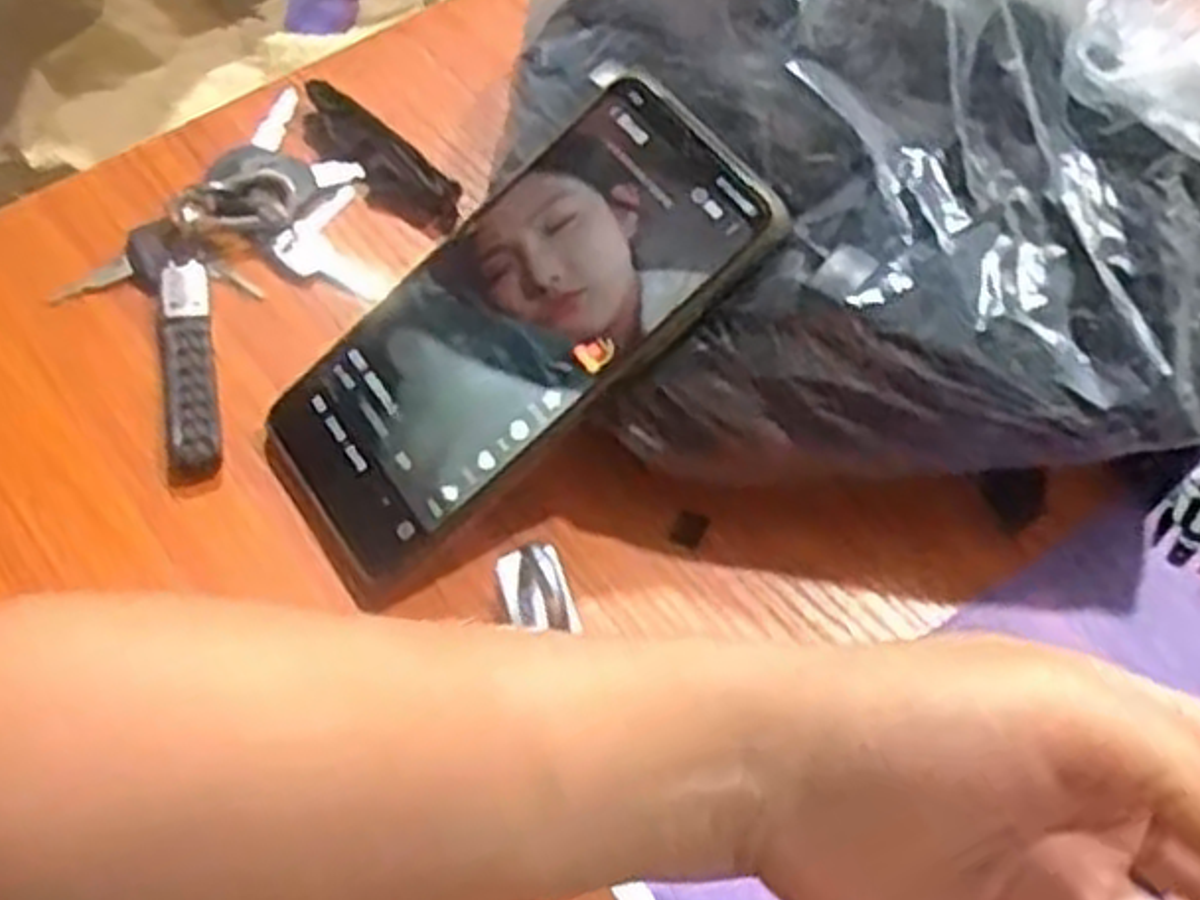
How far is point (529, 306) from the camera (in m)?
0.398
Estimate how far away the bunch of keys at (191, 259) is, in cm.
46.1
